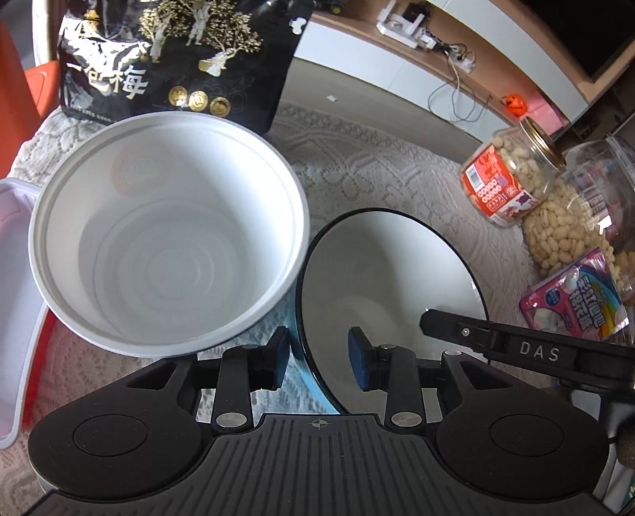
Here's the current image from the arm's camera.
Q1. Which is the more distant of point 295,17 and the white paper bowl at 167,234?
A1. The white paper bowl at 167,234 is further away.

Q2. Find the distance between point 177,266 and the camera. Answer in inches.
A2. Roughly 7.6in.

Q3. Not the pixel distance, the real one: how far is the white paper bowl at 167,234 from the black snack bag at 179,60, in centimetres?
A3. The distance is about 13.6cm.

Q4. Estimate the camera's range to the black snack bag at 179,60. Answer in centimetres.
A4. I'd estimate 16.8cm.

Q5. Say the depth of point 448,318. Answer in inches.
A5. The depth is 6.5in.

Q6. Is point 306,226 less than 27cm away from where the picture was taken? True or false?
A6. True

